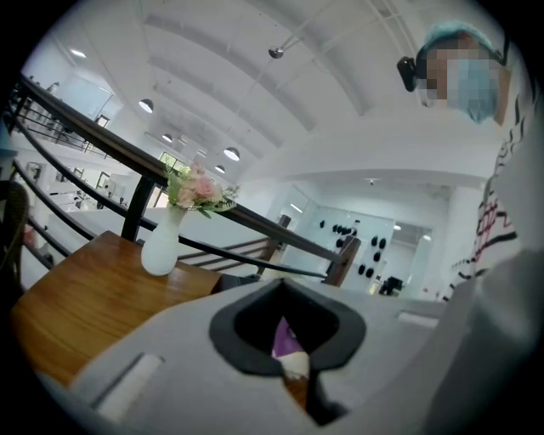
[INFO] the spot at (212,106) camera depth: 3.327 meters
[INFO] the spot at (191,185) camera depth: 0.270 meters
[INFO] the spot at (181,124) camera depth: 3.797 meters
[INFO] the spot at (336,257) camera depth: 1.413 meters
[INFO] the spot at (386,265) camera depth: 3.396 meters
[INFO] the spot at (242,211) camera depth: 0.595 meters
